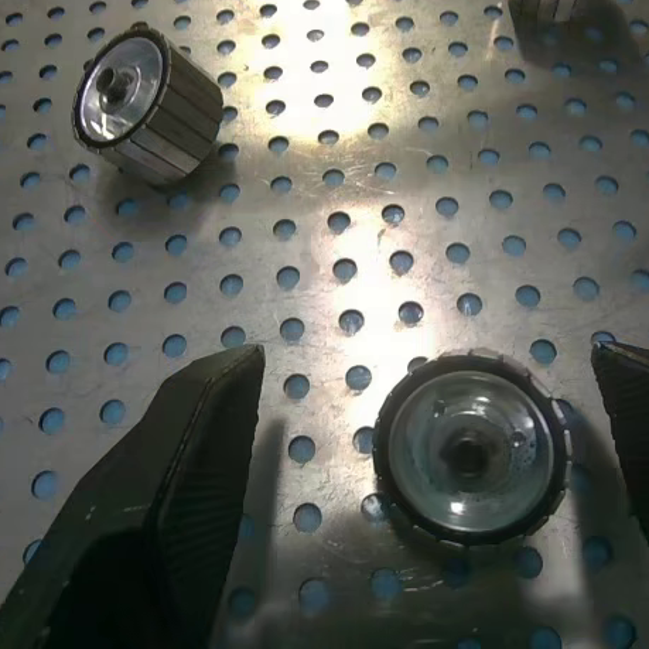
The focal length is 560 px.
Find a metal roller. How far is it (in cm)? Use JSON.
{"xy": [146, 108], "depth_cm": 14.3}
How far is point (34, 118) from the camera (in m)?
0.177
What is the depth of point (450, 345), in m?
0.134
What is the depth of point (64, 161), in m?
0.168
